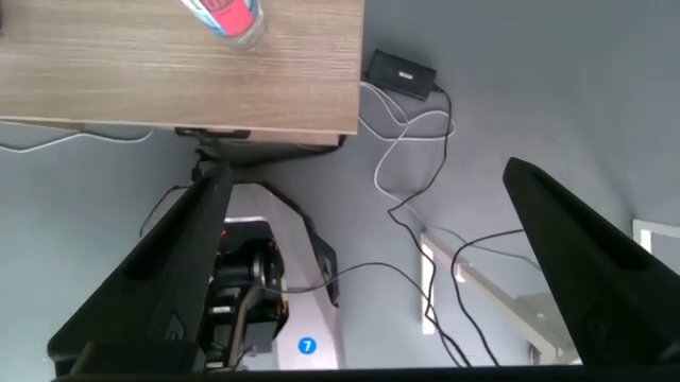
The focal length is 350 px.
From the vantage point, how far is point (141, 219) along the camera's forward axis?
3.645ft

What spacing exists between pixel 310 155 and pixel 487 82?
2.080 ft

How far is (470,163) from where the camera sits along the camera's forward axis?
1162mm

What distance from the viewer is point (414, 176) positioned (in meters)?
1.150

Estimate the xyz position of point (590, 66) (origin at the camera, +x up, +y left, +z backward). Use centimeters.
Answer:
(41.4, -84.4, -115.3)

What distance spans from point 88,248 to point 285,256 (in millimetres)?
690

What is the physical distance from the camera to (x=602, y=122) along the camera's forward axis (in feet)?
3.844

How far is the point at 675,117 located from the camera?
1184mm

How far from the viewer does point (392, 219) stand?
1.155 metres

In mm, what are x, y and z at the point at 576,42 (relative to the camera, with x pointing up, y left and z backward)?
(490, -793, -1147)

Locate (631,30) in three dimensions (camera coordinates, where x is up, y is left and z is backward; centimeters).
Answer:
(53.3, -97.8, -114.8)

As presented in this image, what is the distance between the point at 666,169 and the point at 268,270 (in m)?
1.399

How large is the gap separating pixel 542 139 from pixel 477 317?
2.124 feet

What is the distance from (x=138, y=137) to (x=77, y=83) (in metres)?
0.779

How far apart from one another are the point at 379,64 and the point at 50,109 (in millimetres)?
871

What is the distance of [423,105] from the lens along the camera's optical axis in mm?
1137

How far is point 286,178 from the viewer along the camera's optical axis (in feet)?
3.745

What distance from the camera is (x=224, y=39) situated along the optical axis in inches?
13.87
